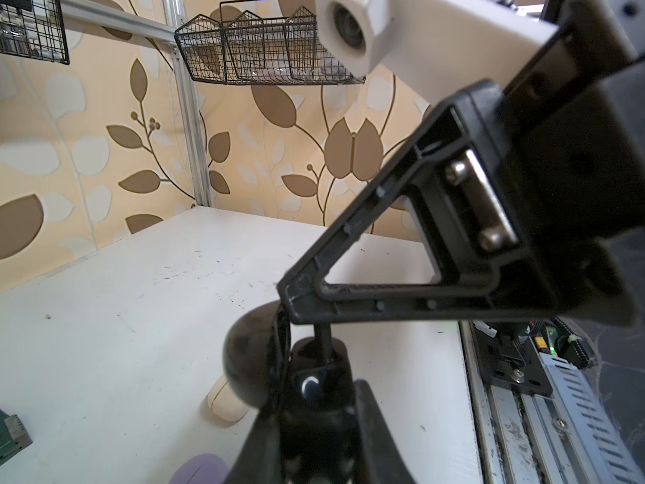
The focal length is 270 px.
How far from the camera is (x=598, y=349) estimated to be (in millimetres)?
355

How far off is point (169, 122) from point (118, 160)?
172mm

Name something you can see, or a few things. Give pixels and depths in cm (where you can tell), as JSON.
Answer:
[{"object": "open black charging case", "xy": [312, 380], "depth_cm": 8.1}, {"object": "round lid", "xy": [246, 365]}]

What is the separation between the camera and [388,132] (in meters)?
0.62

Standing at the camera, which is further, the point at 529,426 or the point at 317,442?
the point at 529,426

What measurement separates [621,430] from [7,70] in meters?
0.91

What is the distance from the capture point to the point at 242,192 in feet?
2.68

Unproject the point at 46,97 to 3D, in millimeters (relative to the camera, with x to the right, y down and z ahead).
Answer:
(-486, -239, 470)

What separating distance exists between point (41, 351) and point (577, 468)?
0.58m

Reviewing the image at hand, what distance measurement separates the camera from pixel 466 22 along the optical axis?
98mm

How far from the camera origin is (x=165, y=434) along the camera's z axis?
254 millimetres

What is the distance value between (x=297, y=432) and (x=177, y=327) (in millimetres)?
365

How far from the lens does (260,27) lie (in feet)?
1.87

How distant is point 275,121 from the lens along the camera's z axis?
2.302 feet

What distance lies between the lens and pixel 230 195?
0.84m

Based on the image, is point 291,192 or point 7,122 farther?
point 291,192

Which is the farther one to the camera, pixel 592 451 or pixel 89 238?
pixel 89 238

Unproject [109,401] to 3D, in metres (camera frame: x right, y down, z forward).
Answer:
(-0.222, 0.155, 0.279)
